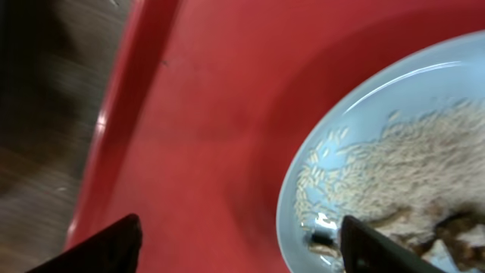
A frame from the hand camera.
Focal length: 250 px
Q: The gripper must shift which way to line up with the plate located at (367, 120), left or right? Tell me briefly.
A: From what I can see, right.
Q: Looking at this photo, what's the depth of the plate located at (367, 120) (centimeters)? Tell me briefly.
A: The camera is 14.0 cm from the plate located at (367, 120).
